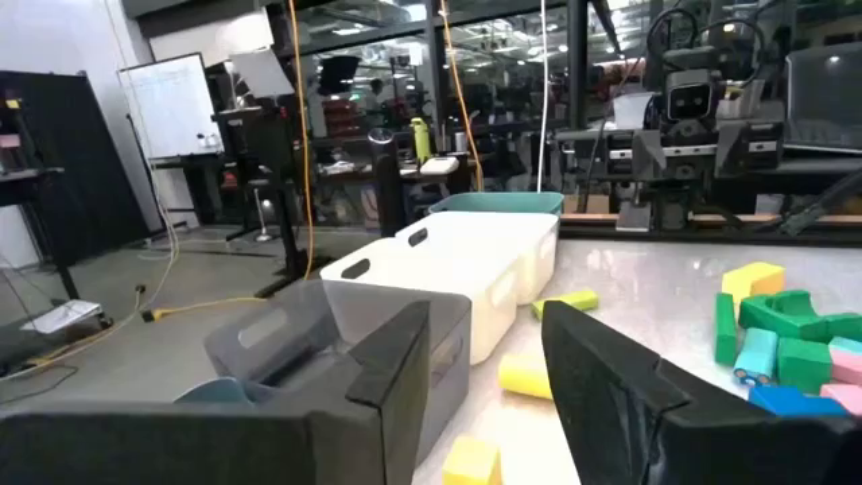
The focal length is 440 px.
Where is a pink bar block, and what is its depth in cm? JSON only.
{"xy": [839, 391], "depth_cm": 32.6}
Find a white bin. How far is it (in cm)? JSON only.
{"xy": [387, 264], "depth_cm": 56.8}
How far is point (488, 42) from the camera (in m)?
3.58
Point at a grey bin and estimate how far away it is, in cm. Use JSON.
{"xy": [274, 349], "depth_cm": 41.6}
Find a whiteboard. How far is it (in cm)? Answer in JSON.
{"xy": [166, 89], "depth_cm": 393.6}
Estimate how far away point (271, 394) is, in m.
0.32
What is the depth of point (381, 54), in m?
3.79
